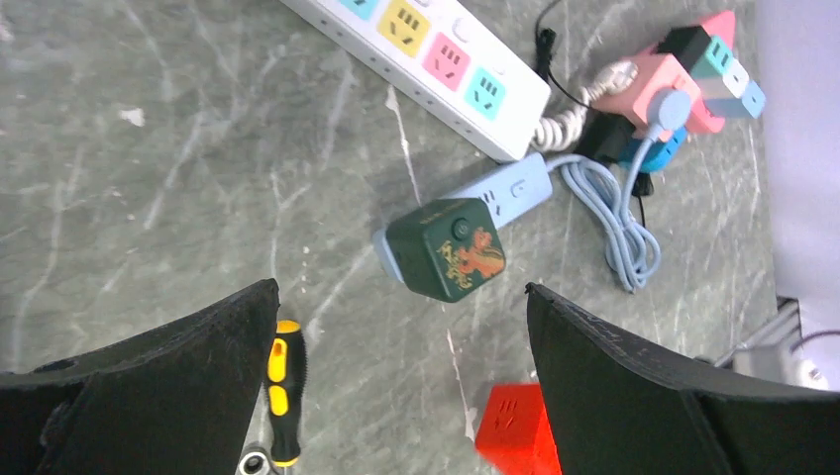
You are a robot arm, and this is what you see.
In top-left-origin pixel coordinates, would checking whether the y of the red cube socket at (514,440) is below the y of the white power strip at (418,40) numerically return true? no
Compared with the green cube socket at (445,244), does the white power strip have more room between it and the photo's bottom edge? yes
